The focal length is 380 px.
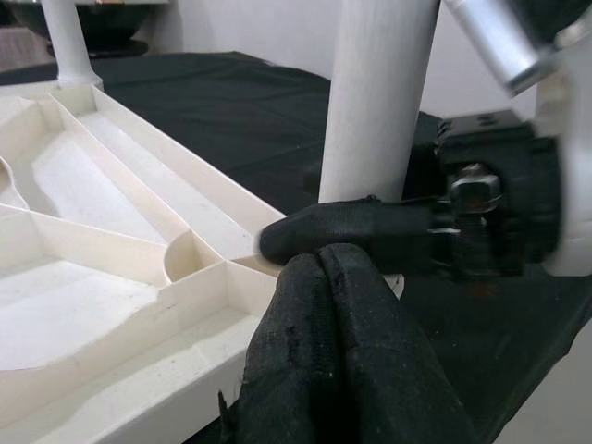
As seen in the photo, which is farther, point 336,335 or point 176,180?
point 176,180

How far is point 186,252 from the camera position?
20.4 cm

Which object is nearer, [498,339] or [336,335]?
[336,335]

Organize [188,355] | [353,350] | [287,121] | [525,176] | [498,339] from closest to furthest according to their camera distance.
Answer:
[353,350] < [525,176] < [188,355] < [498,339] < [287,121]

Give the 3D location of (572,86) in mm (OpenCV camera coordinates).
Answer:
(80, -40, 108)

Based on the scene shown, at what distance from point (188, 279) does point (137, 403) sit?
53mm

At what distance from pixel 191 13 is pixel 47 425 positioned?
3.267 ft

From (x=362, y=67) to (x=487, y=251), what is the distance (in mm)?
74

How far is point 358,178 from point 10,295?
0.611ft

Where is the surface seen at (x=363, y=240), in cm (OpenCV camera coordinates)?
(2.2, 0.6, 12.3)

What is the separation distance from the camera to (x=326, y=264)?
0.279 ft

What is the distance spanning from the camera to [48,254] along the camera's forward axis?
220 mm

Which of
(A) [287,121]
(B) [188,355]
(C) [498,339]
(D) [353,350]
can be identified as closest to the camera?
(D) [353,350]

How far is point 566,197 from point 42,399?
7.37 inches

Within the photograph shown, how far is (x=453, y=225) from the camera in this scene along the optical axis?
12.3 cm

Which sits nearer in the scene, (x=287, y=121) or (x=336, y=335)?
(x=336, y=335)

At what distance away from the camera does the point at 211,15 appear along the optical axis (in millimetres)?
888

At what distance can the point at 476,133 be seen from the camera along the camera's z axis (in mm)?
125

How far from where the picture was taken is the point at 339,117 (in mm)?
139

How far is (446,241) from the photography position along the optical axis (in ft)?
0.40

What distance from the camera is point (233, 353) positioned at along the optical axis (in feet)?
0.49

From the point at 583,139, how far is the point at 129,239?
199 millimetres

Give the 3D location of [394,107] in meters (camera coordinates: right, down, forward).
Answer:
(0.035, -0.041, 0.133)
